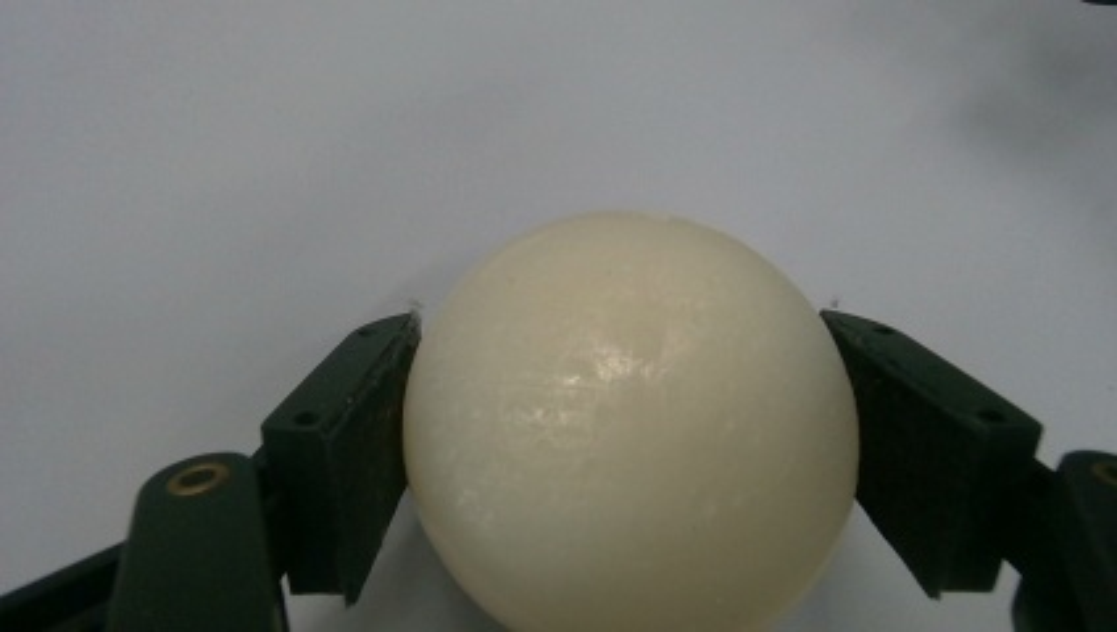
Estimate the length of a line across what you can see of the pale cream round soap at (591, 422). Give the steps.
Physical span ≈ 6.0 cm
Endpoints: (407, 422), (854, 422)
Span in the image = 854 - 407 = 447 px
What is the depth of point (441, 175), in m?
0.136
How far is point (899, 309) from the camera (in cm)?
12.8
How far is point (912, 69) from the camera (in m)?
0.159
